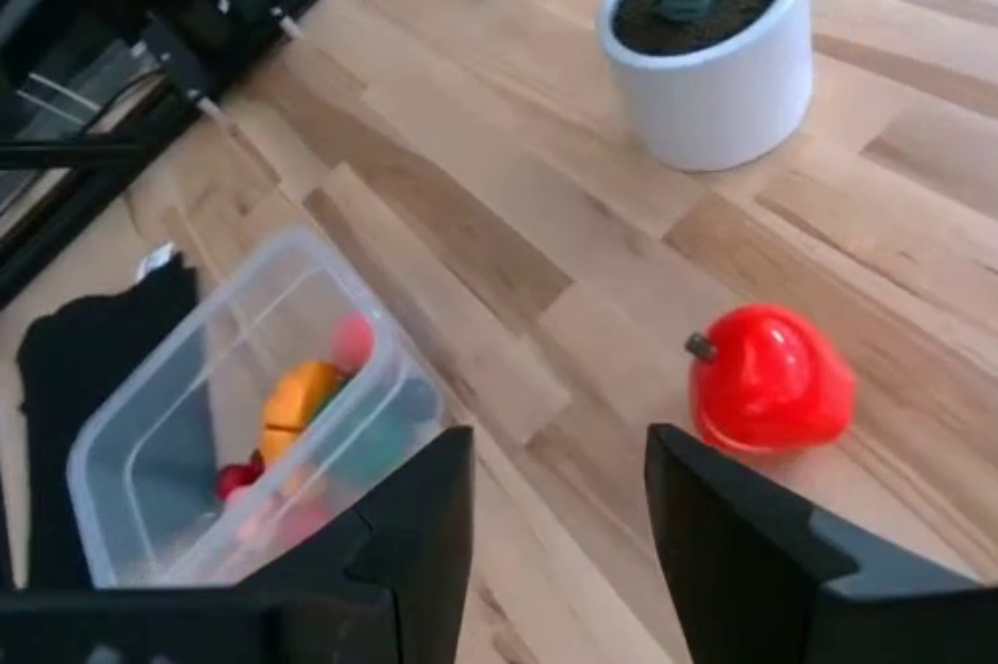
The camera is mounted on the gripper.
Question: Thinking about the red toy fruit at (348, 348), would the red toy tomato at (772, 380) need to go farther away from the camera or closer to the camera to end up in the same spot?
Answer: farther

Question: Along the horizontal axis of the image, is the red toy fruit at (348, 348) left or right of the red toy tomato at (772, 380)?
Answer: left

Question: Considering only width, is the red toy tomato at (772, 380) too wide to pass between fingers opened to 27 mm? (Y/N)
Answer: Y

